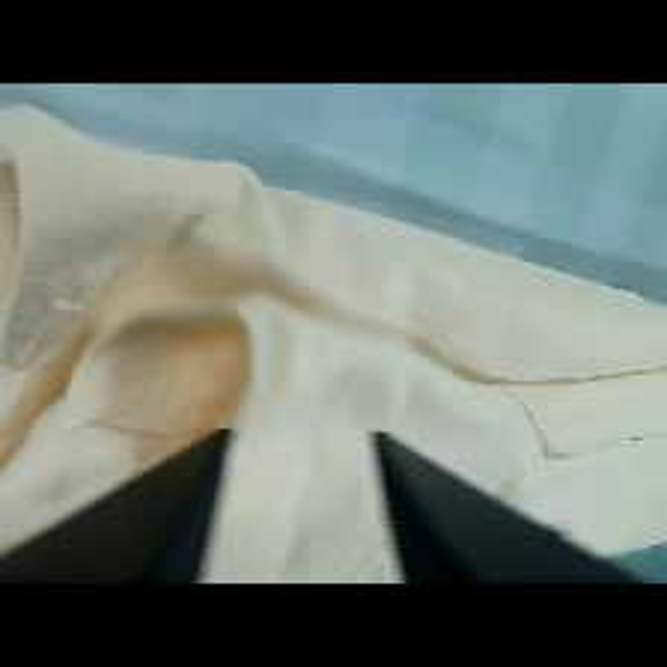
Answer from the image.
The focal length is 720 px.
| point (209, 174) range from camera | 204 mm. |
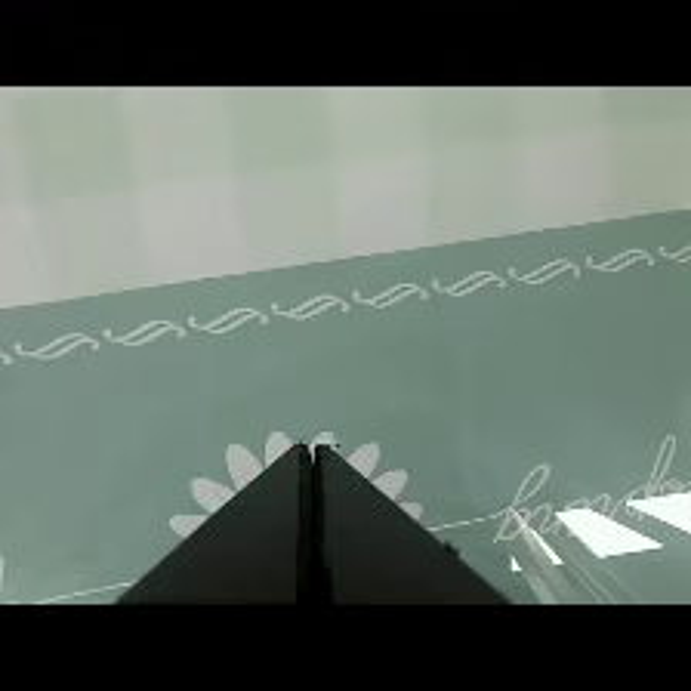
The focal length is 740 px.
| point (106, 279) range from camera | 301 mm. |
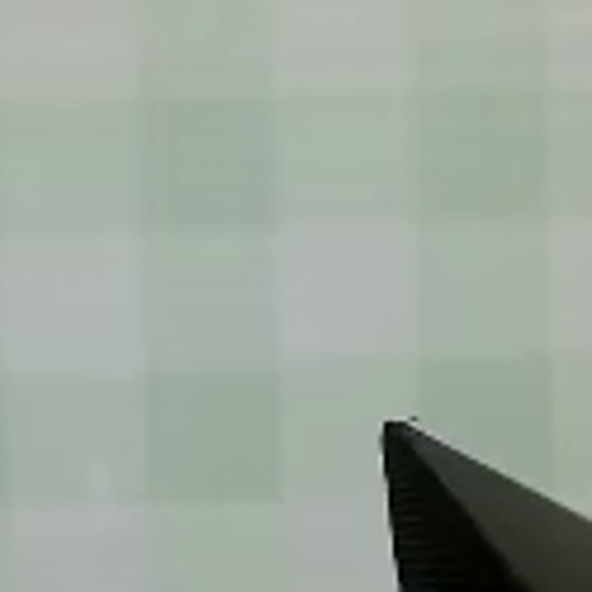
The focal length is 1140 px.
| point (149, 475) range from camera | 325 mm. |
